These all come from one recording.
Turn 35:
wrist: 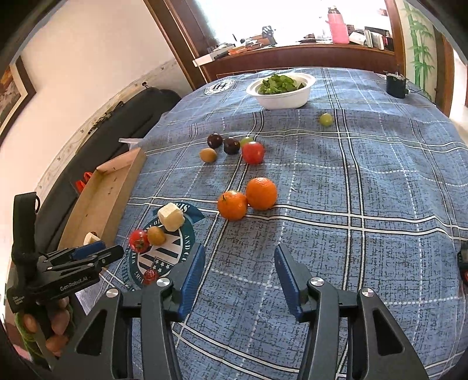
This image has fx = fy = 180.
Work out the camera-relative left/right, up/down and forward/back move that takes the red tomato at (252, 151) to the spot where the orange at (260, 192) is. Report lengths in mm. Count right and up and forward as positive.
[4, -60, -55]

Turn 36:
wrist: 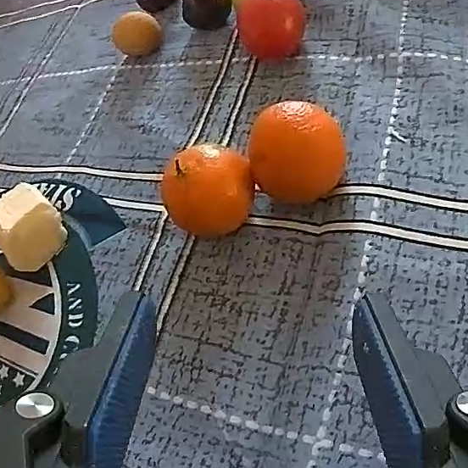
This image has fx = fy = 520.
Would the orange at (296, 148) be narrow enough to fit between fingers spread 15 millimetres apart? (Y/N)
N

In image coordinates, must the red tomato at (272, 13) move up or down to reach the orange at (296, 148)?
down

